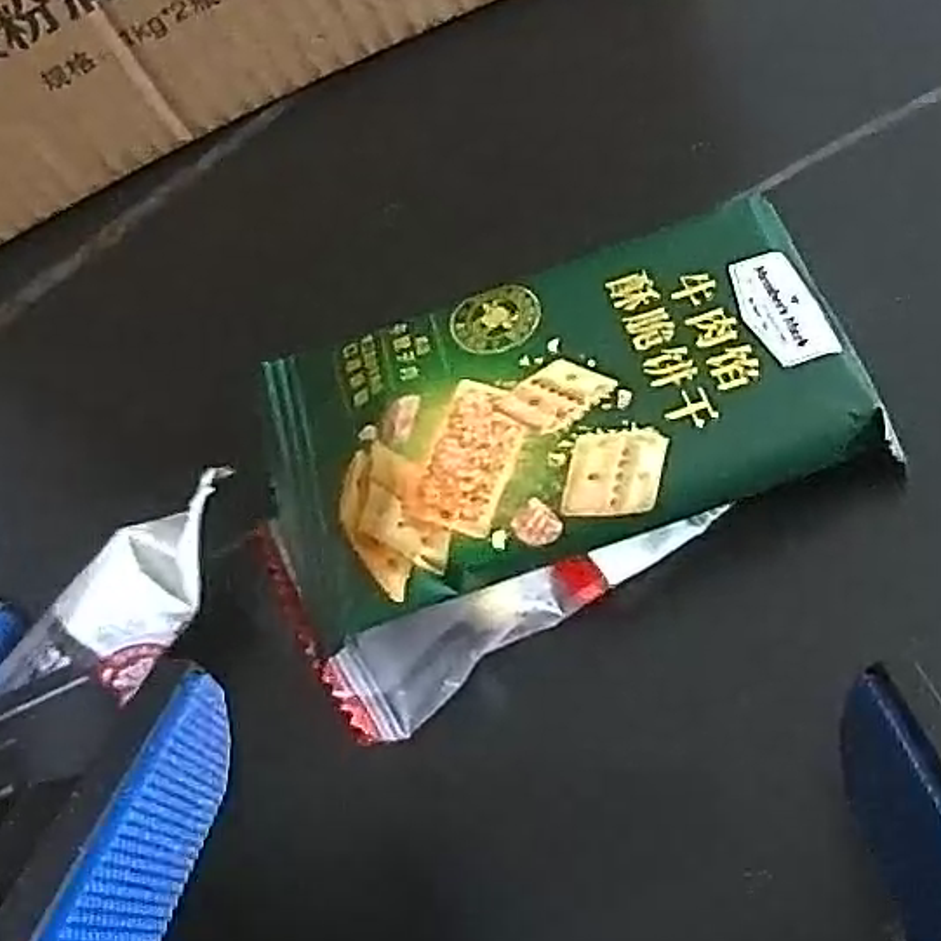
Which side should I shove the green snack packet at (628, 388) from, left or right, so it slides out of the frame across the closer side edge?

left

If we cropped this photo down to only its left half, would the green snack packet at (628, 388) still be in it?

no

